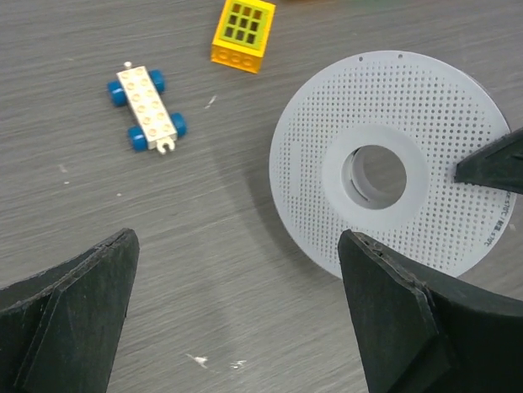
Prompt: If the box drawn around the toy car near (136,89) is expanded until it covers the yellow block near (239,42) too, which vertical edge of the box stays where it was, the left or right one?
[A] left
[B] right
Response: [A]

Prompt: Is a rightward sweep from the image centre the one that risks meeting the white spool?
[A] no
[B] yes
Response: [B]

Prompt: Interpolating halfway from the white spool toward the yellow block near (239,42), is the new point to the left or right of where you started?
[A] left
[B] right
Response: [A]

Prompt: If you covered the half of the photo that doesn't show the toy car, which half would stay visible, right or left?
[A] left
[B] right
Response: [A]

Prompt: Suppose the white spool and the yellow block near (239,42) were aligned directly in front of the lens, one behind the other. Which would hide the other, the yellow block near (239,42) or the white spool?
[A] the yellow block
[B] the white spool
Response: [B]

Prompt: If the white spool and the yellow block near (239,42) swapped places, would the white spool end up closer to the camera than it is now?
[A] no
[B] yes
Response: [A]

